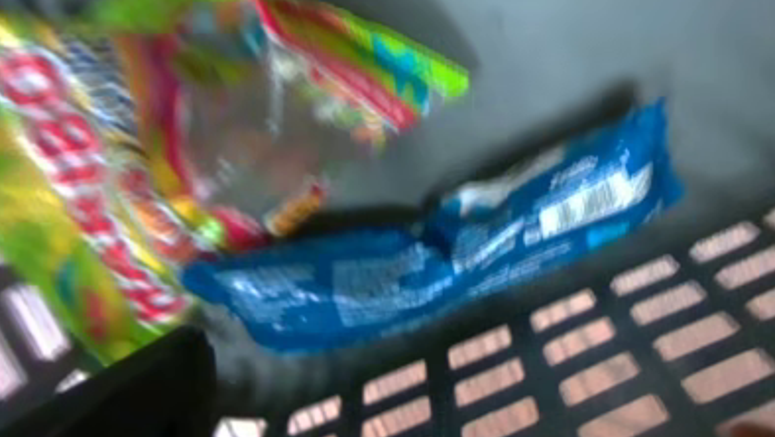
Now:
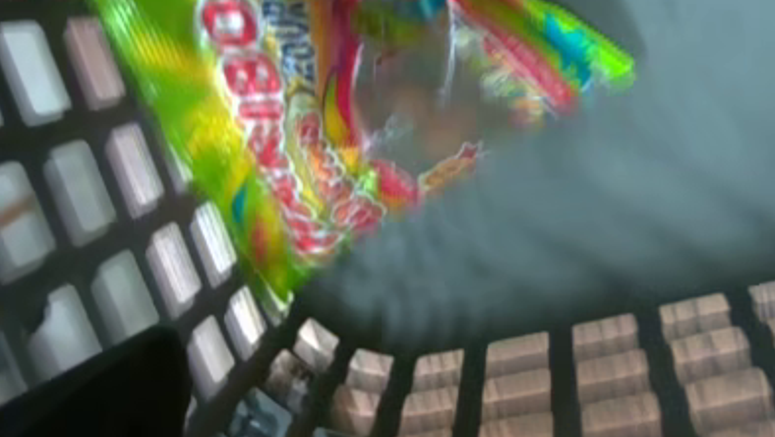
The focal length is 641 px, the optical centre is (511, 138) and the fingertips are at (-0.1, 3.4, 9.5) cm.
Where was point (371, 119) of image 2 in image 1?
[203, 165]
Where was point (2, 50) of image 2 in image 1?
out of view
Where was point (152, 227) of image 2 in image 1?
out of view
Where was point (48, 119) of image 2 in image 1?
out of view
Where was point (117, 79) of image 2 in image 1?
out of view
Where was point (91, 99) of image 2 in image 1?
out of view
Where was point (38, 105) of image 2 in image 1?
out of view
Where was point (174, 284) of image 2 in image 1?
out of view
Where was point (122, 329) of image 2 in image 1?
out of view
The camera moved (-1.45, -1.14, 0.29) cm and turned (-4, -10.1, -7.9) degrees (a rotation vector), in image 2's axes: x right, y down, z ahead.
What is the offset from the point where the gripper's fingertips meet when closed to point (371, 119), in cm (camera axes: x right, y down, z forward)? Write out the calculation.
Same point in image 1: (203, 165)
Lens distortion: small
With the camera's turn undone = (203, 165) rotated by (4, 10.1, 7.9) degrees = (334, 88)
Parallax in x = 334 - 371 = -37 px
Pixels from centre = 334 - 511 = -177 px
Depth = (focal length × move right - pixels from centre × move ahead) / parallax = (641 × (-1.45) - (-177) × 0.29) / (-37) = (-929.45 - (-51.33)) / (-37) = -878.12 / (-37) = 23.7 cm
Right of the camera = (x - centre x) × depth / focal length = (371 - 511) × 23.7 / 641 = -5.2 cm
Down from the camera = (y - centre y) × depth / focal length = (119 - 138) × 23.7 / 641 = -0.7 cm
From the fingertips = (right, down, depth) - fingertips = (-5.2, -0.7, 23.7) - (-0.1, 3.4, 9.5) = (-5.1, -4.1, 14.2) cm
Between the fingers? no
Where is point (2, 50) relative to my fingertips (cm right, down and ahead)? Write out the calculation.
Same point in image 1: out of view, so can't triangulate
Estimated depth ≈ 17.0 cm
Right of the camera ≈ -13.7 cm
Down from the camera ≈ -2.4 cm
From the fingertips = (right, down, depth) - fingertips = (-13.7, -2.4, 17.0) - (-0.1, 3.4, 9.5) = (-13.6, -5.8, 7.5) cm
Between the fingers? no
